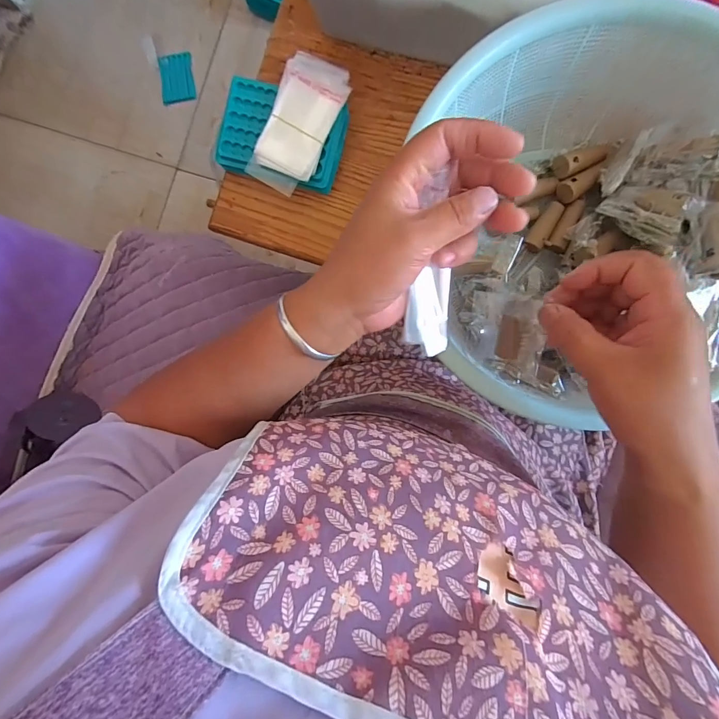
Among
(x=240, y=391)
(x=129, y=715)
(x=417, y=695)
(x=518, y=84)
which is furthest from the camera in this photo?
(x=518, y=84)

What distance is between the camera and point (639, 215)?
0.344 m

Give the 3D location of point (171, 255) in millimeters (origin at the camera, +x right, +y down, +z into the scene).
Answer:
(-278, -154, 549)

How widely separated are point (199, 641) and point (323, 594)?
4.9 centimetres

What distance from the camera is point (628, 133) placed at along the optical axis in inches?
14.66

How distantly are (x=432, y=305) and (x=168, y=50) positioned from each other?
3.932 ft

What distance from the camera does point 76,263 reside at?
0.529m

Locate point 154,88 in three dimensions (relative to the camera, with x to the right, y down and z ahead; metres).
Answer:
(-0.542, -0.717, 0.972)

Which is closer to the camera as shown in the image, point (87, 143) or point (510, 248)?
point (510, 248)

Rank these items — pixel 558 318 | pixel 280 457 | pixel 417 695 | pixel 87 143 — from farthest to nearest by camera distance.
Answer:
pixel 87 143, pixel 558 318, pixel 280 457, pixel 417 695

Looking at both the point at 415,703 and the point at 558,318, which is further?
the point at 558,318

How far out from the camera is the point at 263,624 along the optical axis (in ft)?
0.485

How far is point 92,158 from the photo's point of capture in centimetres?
98.7

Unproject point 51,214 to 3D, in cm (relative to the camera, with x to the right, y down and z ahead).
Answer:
(-81.9, -38.5, 97.7)

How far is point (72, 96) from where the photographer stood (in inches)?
38.68

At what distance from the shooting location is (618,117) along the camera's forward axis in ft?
1.206

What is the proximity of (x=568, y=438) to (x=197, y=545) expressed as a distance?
0.403 meters

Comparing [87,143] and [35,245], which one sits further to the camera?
[87,143]

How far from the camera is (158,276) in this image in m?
0.542

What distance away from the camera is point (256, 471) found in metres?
0.194

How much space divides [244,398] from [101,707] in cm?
18.2

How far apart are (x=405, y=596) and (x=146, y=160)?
119.1 cm

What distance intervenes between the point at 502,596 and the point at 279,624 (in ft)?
0.339
